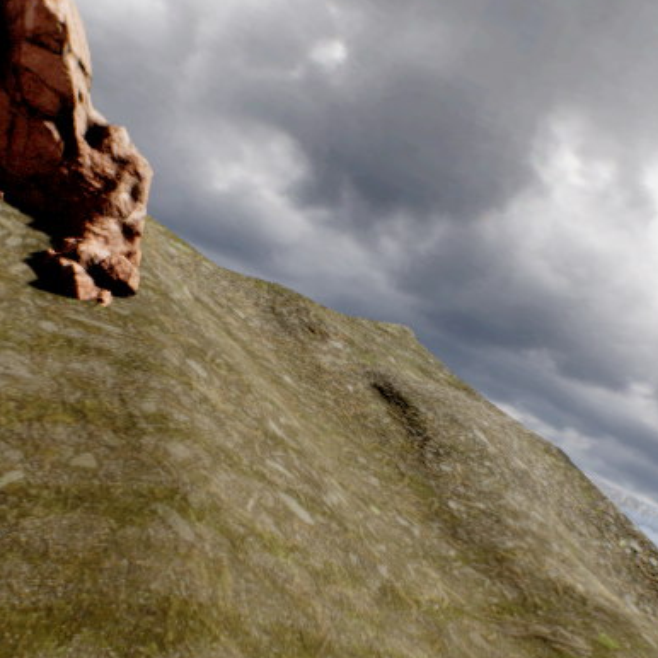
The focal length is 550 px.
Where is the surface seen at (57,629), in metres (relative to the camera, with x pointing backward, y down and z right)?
(-9.78, 5.64, -5.04)

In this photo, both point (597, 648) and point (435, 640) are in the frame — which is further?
point (597, 648)

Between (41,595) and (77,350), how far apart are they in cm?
877

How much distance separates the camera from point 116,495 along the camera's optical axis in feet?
43.0

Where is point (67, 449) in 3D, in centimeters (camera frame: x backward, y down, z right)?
(-1379, 313, -656)

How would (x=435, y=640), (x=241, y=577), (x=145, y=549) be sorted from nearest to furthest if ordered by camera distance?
(x=145, y=549) < (x=241, y=577) < (x=435, y=640)

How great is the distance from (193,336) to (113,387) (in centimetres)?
668

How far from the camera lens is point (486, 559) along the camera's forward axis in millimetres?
24530

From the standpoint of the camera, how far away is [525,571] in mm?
24379

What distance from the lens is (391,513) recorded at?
24.7 metres

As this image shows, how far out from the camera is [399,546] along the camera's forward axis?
2203 cm

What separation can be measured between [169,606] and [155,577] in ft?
2.45

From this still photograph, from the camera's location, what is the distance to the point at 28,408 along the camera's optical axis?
1441 centimetres

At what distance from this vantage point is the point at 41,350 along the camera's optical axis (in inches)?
655

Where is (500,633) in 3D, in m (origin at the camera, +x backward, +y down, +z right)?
(-20.01, 12.09, 6.78)

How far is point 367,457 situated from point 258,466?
12.5 meters

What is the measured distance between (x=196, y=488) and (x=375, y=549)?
8929mm

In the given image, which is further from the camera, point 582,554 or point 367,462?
point 582,554

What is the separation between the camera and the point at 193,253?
156 feet

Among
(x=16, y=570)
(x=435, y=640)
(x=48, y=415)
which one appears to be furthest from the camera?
(x=435, y=640)

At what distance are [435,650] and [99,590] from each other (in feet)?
37.8

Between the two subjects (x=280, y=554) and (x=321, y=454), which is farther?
(x=321, y=454)

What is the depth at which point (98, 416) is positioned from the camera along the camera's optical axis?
1529 cm
